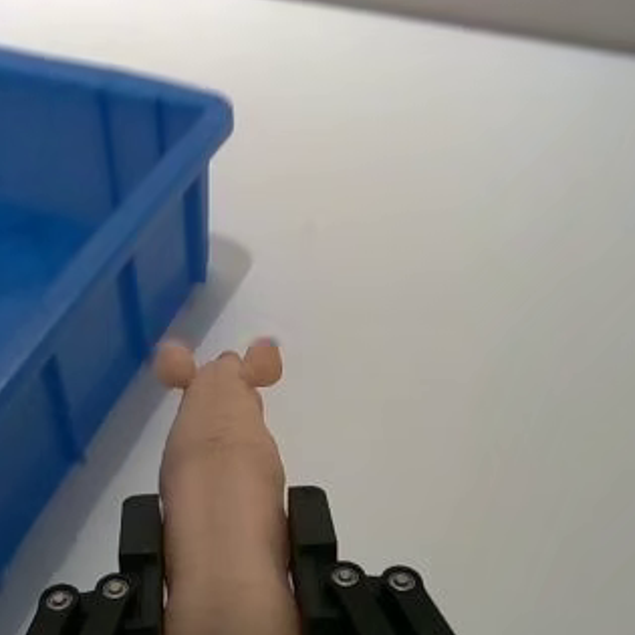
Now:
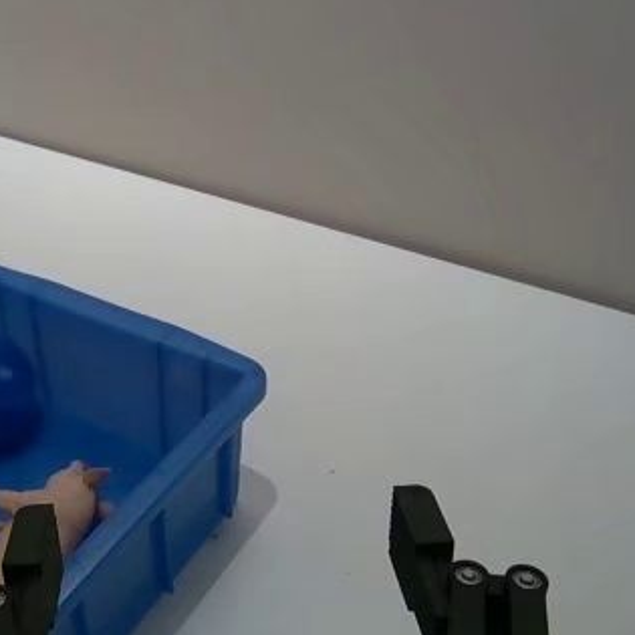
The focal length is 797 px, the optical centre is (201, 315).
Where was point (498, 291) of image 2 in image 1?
[459, 40]
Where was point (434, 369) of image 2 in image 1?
[402, 120]
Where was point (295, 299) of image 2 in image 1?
[240, 65]
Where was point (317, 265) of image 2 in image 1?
[259, 30]
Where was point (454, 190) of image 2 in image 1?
out of view
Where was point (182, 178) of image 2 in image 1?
out of view
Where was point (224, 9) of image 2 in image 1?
out of view
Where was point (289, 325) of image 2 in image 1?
[238, 91]
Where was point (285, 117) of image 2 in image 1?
out of view
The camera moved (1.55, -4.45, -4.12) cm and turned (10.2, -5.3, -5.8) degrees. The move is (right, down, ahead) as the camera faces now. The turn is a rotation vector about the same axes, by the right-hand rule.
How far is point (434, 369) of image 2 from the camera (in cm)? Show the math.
In image 1: (402, 120)
Lens distortion: small
Without the rotation = (402, 120) rotated by (-10.2, 5.3, 5.8) degrees = (488, 287)
Disparity in y = 287 − 369 = -82 px
Pixels from centre = 287 − 315 = -28 px
Depth = (focal length × move down − pixels from centre × move ahead) ÷ disparity = (797 × (-4.45) − (-28) × (-4.12)) ÷ (-82) = (-3546.65 − 115.36) ÷ (-82) = -3662.01 ÷ (-82) = 44.7 cm
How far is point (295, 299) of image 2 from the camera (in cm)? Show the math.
In image 1: (240, 65)
Lens distortion: small
Without the rotation = (240, 65) rotated by (-10.2, 5.3, 5.8) degrees = (329, 221)
Disparity in y = 221 − 299 = -78 px
Pixels from centre = 221 − 315 = -94 px
Depth = (focal length × move down − pixels from centre × move ahead) ÷ disparity = (797 × (-4.45) − (-94) × (-4.12)) ÷ (-78) = (-3546.65 − 387.28) ÷ (-78) = -3933.93 ÷ (-78) = 50.4 cm
